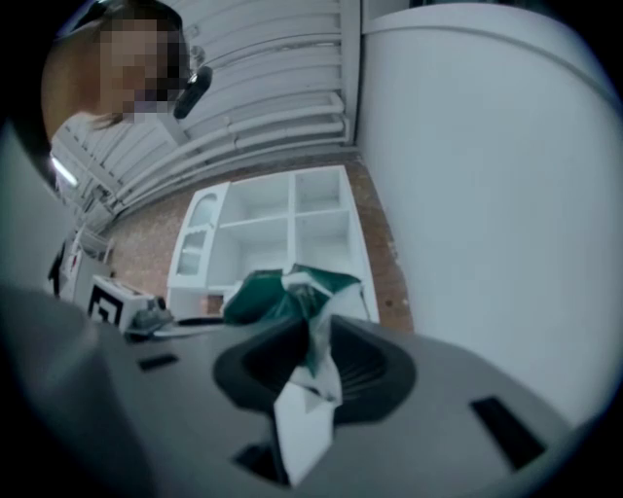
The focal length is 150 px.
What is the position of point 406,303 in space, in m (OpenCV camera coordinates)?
(0.525, 0.335, 0.726)

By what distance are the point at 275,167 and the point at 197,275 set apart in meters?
1.148

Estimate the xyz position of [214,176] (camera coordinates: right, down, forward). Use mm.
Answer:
(-1110, -769, 1365)

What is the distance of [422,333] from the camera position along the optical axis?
588 mm

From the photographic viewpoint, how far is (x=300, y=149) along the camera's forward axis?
4.195 ft

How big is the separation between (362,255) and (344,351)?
0.497 metres

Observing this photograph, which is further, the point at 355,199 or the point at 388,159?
the point at 355,199

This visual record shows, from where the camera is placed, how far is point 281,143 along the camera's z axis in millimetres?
1183

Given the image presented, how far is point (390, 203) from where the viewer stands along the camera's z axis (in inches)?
34.56

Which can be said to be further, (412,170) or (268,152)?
(268,152)

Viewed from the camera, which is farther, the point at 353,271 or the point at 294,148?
the point at 294,148

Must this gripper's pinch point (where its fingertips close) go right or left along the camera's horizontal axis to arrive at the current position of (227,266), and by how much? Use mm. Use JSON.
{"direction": "left", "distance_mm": 462}

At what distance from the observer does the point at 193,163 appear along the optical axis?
1132 mm

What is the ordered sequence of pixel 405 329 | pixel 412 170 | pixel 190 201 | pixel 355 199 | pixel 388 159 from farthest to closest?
pixel 190 201, pixel 355 199, pixel 388 159, pixel 405 329, pixel 412 170

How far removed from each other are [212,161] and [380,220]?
169.2 cm

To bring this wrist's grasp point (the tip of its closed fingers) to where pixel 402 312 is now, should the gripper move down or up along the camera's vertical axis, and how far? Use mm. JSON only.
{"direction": "down", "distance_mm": 325}

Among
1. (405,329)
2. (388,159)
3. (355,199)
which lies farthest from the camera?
(355,199)

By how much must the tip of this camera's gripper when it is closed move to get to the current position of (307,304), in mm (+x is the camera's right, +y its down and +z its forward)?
(1, -2, 15)

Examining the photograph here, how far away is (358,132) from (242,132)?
110.6cm

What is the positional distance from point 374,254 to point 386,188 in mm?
457

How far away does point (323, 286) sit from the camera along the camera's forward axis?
0.443 feet

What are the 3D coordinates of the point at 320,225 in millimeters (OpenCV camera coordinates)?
(33, -103, 741)

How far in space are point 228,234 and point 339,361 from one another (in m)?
0.832

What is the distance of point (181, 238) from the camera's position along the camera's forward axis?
0.663 meters

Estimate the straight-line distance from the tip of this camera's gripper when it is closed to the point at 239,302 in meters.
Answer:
0.086

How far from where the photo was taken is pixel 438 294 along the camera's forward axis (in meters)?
0.501

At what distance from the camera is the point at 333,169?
76.7cm
